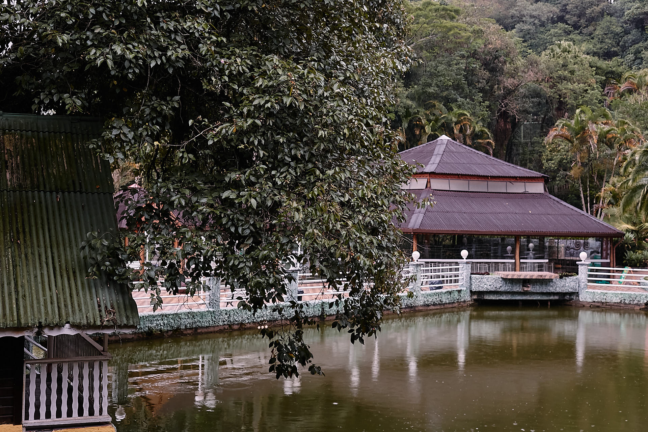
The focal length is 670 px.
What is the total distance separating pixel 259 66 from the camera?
23.1 ft

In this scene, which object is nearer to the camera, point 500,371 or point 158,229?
point 158,229

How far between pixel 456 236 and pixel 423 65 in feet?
49.5

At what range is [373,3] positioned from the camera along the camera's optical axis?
9438mm

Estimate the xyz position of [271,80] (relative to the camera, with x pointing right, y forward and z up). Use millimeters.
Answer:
(-520, 6629, 1340)

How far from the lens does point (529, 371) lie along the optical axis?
11844 millimetres

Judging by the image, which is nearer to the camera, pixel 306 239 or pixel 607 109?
pixel 306 239

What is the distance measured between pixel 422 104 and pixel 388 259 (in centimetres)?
3065

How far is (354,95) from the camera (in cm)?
820

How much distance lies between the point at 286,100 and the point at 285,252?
1.47m

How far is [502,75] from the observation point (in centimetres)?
3825

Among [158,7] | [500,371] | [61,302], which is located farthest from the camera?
[500,371]

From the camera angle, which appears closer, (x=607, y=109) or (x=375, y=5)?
(x=375, y=5)

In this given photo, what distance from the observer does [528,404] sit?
9656mm

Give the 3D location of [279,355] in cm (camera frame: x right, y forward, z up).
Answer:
(-48, 727, -152)

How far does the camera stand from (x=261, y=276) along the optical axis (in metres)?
6.49

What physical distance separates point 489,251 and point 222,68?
1939 centimetres

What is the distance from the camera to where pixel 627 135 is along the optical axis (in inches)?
1129

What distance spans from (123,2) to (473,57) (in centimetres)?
3442

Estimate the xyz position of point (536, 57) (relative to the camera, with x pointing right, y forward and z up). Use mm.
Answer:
(12097, 38000, 9027)

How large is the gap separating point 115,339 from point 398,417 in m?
7.19

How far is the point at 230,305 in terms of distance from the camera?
605 inches

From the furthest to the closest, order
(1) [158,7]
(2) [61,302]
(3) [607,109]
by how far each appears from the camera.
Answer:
(3) [607,109], (1) [158,7], (2) [61,302]
